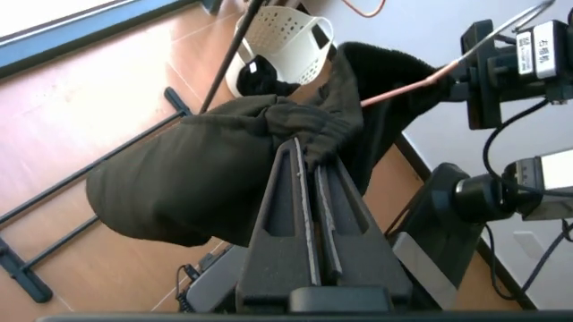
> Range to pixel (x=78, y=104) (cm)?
Approximately 109.8 centimetres.
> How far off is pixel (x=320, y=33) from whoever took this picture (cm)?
127.8 centimetres, roughly.
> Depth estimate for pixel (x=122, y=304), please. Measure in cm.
It's about 99.2 centimetres away.
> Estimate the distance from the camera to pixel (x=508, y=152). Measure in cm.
128.8 centimetres.
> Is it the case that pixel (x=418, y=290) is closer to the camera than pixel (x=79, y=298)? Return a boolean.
True
